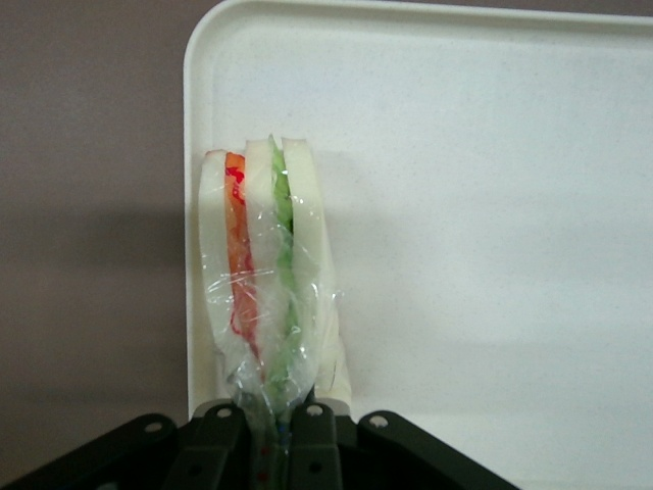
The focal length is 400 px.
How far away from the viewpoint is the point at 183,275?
21.0cm

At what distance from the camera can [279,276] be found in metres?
0.141

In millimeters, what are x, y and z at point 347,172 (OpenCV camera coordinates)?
(9, -38, 195)

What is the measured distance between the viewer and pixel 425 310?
0.210 meters

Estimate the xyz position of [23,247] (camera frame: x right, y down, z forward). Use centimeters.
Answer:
(-16.1, -0.1, 20.7)

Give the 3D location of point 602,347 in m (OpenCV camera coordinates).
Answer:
(0.151, 0.054, 0.217)

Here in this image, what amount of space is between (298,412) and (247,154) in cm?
10.1

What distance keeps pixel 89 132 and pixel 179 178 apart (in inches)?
1.93

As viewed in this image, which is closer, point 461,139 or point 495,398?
point 461,139

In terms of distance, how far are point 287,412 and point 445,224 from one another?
12.6 cm

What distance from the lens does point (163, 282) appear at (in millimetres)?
211

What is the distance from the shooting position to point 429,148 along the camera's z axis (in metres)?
0.196

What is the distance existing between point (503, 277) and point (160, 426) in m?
0.175

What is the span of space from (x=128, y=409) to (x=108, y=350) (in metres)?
0.037

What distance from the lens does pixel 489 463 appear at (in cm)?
22.9

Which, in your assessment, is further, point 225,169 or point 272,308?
point 225,169

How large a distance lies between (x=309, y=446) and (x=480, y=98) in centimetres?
17.5

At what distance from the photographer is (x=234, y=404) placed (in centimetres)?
12.2

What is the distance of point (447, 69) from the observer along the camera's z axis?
0.190m

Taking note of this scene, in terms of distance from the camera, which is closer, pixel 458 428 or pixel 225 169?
pixel 225 169

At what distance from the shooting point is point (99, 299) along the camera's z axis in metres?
0.213

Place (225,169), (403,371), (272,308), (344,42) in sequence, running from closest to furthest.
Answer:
(272,308)
(225,169)
(344,42)
(403,371)

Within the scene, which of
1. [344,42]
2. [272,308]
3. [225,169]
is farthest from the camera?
[344,42]
